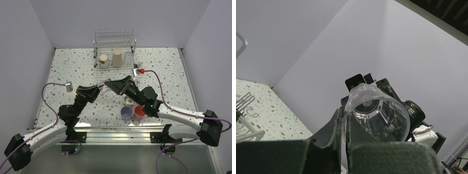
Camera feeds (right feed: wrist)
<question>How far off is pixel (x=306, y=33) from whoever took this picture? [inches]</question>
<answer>Around 33.5 inches.</answer>
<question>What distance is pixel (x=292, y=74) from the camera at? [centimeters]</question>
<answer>It's 94.0 centimeters away.</answer>
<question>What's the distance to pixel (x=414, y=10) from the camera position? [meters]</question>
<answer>The camera is 2.240 meters from pixel (x=414, y=10).</answer>
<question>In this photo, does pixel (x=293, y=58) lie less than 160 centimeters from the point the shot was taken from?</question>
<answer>Yes</answer>
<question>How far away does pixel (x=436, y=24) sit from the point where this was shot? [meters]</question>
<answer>Its depth is about 2.149 meters.</answer>
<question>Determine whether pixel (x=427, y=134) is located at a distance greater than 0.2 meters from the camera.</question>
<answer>Yes</answer>
